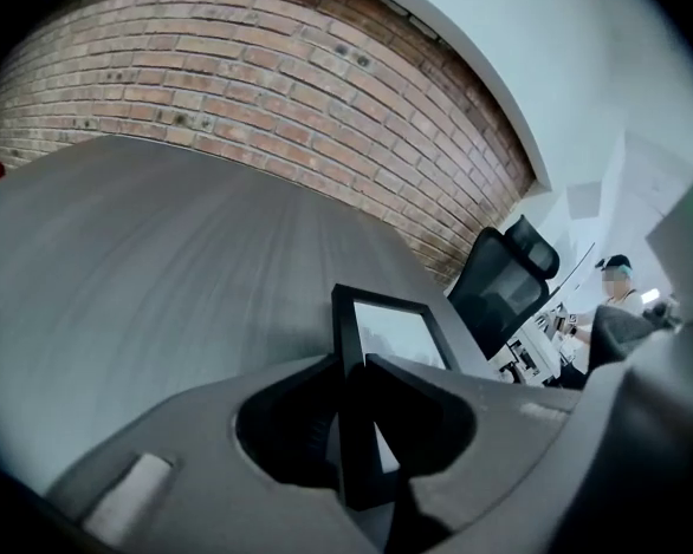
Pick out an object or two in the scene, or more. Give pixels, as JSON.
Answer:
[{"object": "brick wall", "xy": [277, 99]}]

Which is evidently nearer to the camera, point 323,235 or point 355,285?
point 355,285

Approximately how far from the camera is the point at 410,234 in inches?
31.18

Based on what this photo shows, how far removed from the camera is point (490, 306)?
0.701 meters

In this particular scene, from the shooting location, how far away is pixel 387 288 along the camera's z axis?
340 mm

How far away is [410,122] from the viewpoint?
47.1cm

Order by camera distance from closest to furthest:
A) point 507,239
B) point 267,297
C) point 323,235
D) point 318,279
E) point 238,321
point 238,321 → point 267,297 → point 318,279 → point 323,235 → point 507,239

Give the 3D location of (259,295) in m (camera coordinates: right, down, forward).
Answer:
(-0.101, 0.022, 0.198)

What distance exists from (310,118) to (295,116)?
4.8 centimetres

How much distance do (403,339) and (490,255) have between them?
78.6 cm

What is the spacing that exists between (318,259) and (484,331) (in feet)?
2.909

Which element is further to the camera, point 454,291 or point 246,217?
point 454,291

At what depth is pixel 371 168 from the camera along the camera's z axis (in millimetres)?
571

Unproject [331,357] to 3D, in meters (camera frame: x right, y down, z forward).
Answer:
(-0.009, 0.048, 0.102)

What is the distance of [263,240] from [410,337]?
10.01 inches

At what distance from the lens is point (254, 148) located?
0.460m

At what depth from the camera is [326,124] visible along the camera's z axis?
45.3cm

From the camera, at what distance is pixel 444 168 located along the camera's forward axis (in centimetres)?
59.6
